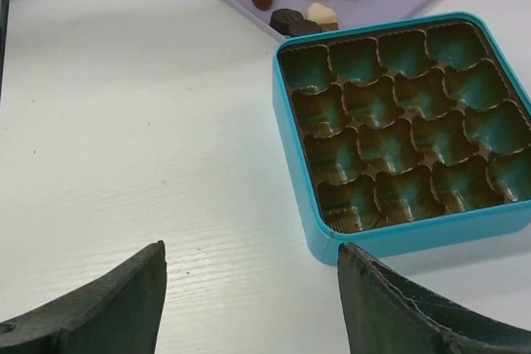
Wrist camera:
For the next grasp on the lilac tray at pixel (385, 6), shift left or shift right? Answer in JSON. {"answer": "right"}
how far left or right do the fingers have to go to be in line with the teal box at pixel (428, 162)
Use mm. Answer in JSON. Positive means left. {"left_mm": -128}
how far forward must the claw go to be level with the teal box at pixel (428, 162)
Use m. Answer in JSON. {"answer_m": 0.136}
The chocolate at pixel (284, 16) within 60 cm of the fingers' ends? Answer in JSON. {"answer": true}
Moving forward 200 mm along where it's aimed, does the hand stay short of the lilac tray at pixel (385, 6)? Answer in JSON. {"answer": true}
